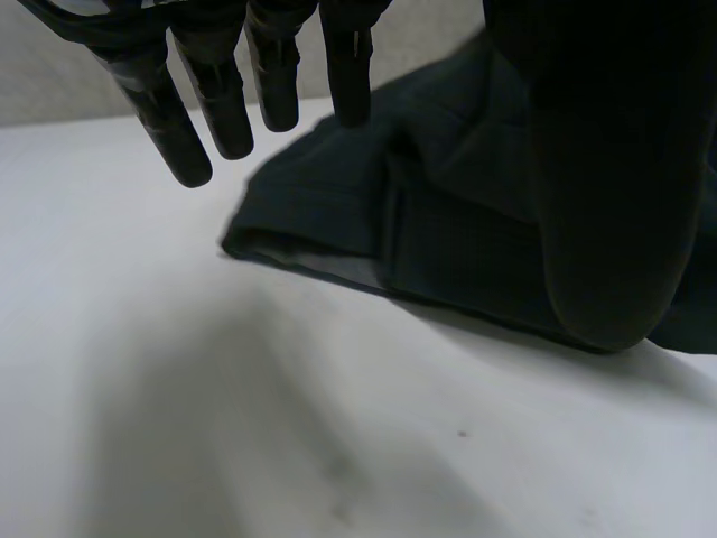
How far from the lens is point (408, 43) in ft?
2.810

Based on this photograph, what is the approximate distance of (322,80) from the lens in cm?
78.9

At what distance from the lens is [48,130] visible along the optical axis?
0.585 m

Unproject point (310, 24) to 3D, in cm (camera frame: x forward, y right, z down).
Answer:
(73.9, -8.2, -42.1)

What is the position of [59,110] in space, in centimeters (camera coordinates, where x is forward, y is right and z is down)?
(59.9, -41.2, -22.4)

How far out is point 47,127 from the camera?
0.590m

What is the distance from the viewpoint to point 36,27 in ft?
1.805

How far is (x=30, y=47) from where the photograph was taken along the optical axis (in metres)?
0.555

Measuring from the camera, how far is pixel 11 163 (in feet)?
1.691

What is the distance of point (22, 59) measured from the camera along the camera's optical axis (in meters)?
0.556

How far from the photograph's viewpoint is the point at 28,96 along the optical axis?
1.883 feet
